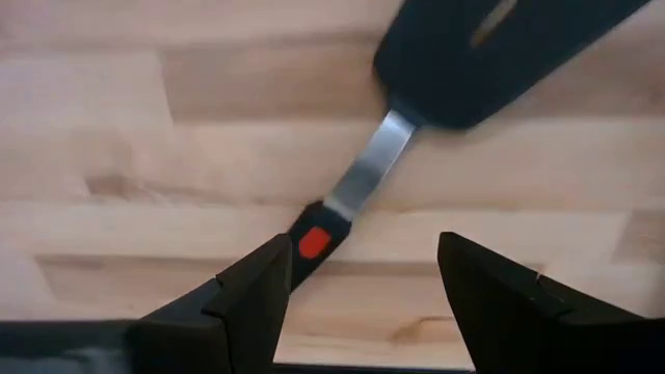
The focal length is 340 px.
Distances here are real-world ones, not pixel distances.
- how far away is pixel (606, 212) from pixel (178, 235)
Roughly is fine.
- Estimated: 26 centimeters.
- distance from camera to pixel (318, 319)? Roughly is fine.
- About 24 centimeters from the camera.
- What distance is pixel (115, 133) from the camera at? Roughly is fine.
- Looks like 20 centimeters.
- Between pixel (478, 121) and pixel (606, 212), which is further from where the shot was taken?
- Pixel (606, 212) is further away.
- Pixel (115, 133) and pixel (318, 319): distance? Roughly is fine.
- 18 centimeters or so.
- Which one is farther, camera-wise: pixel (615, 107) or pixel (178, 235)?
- Farther: pixel (178, 235)
